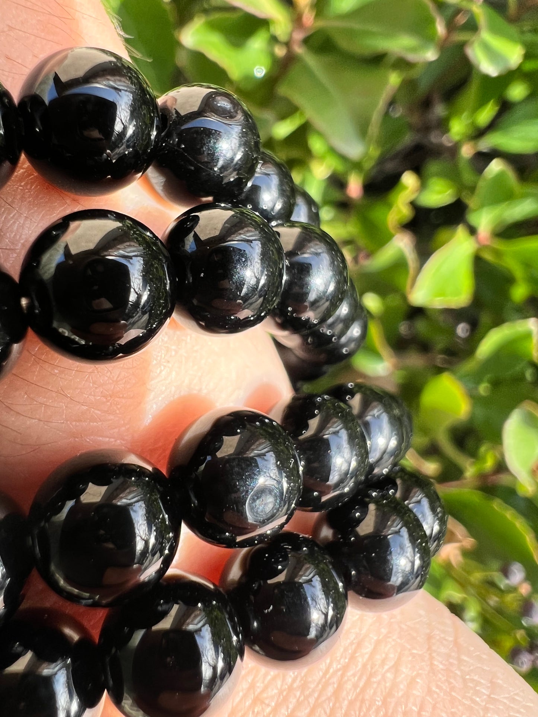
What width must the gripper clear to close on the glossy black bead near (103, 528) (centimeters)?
1.0 cm
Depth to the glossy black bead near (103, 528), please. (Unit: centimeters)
It's about 5.5 cm away.
